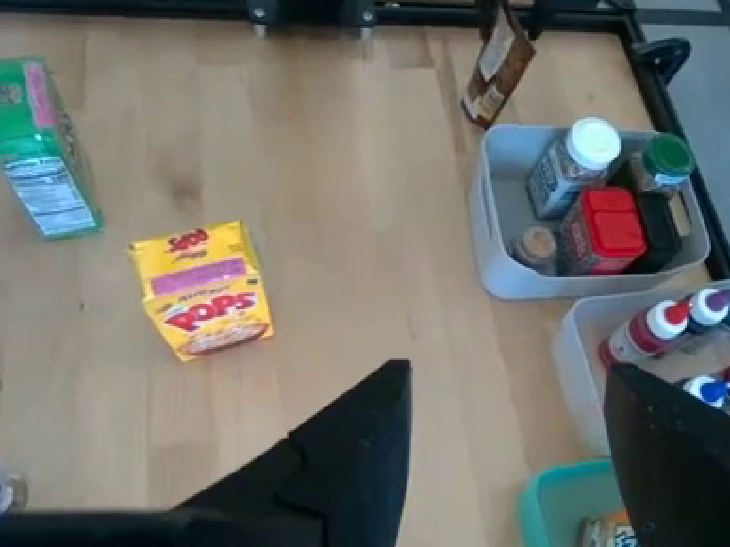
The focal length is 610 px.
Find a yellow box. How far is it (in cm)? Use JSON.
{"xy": [199, 266], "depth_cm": 37.2}
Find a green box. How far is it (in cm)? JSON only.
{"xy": [38, 157], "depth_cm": 39.2}
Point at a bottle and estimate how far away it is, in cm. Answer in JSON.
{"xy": [646, 334], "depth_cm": 48.7}
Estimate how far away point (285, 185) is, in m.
0.550
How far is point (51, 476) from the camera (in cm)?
41.8
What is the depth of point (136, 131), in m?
0.538
